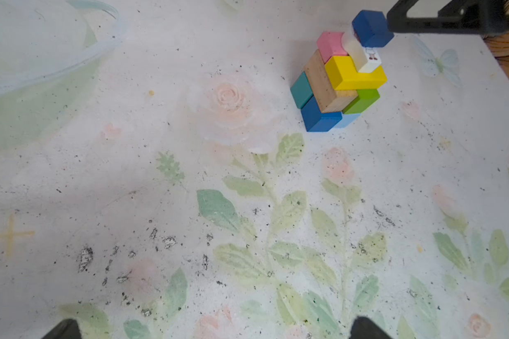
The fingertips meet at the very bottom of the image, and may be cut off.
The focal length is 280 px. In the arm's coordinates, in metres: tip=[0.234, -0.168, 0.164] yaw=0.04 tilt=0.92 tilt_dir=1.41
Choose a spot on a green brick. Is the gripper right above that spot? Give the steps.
Green brick: pixel (362, 101)
Going straight down, the gripper lands at: (167, 324)
Gap right in the picture ≈ 0.191 m
Gap up in the picture ≈ 0.204 m
Picture right, in the arm's axes = (cos(yaw), sin(yaw)) = (cos(0.04), sin(0.04)) = (0.999, 0.040)
Picture up, in the arm's axes = (-sin(yaw), cos(yaw)) = (-0.040, 0.999)
Move = gap right * picture right + gap up * picture up = 0.191 * (0.999, 0.040) + 0.204 * (-0.040, 0.999) = (0.183, 0.211) m
New position = tip + move = (0.234, -0.168) + (0.183, 0.211) = (0.417, 0.043) m
Length of the move = sqrt(0.183^2 + 0.211^2) = 0.279 m
Lined up (within 0.02 m)? 0.279 >= 0.02, so no
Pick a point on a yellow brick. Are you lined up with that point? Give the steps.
Yellow brick: pixel (351, 73)
Going straight down, the gripper lands at: (167, 324)
Gap right in the picture ≈ 0.165 m
Gap up in the picture ≈ 0.216 m
Picture right, in the arm's axes = (cos(yaw), sin(yaw)) = (cos(0.04), sin(0.04)) = (0.999, 0.040)
Picture up, in the arm's axes = (-sin(yaw), cos(yaw)) = (-0.040, 0.999)
Move = gap right * picture right + gap up * picture up = 0.165 * (0.999, 0.040) + 0.216 * (-0.040, 0.999) = (0.156, 0.222) m
New position = tip + move = (0.234, -0.168) + (0.156, 0.222) = (0.390, 0.054) m
Length of the move = sqrt(0.156^2 + 0.222^2) = 0.271 m
Lined up (within 0.02 m)? 0.271 >= 0.02, so no
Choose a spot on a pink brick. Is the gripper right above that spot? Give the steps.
Pink brick: pixel (330, 42)
Going straight down, the gripper lands at: (167, 324)
Gap right in the picture ≈ 0.145 m
Gap up in the picture ≈ 0.249 m
Picture right, in the arm's axes = (cos(yaw), sin(yaw)) = (cos(0.04), sin(0.04)) = (0.999, 0.040)
Picture up, in the arm's axes = (-sin(yaw), cos(yaw)) = (-0.040, 0.999)
Move = gap right * picture right + gap up * picture up = 0.145 * (0.999, 0.040) + 0.249 * (-0.040, 0.999) = (0.135, 0.255) m
New position = tip + move = (0.234, -0.168) + (0.135, 0.255) = (0.369, 0.087) m
Length of the move = sqrt(0.135^2 + 0.255^2) = 0.289 m
Lined up (within 0.02 m)? 0.289 >= 0.02, so no
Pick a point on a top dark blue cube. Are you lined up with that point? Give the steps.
Top dark blue cube: pixel (371, 27)
Going straight down, the gripper lands at: (167, 324)
Gap right in the picture ≈ 0.170 m
Gap up in the picture ≈ 0.242 m
Picture right, in the arm's axes = (cos(yaw), sin(yaw)) = (cos(0.04), sin(0.04)) = (0.999, 0.040)
Picture up, in the arm's axes = (-sin(yaw), cos(yaw)) = (-0.040, 0.999)
Move = gap right * picture right + gap up * picture up = 0.170 * (0.999, 0.040) + 0.242 * (-0.040, 0.999) = (0.160, 0.249) m
New position = tip + move = (0.234, -0.168) + (0.160, 0.249) = (0.394, 0.081) m
Length of the move = sqrt(0.160^2 + 0.249^2) = 0.296 m
Lined up (within 0.02 m)? 0.296 >= 0.02, so no
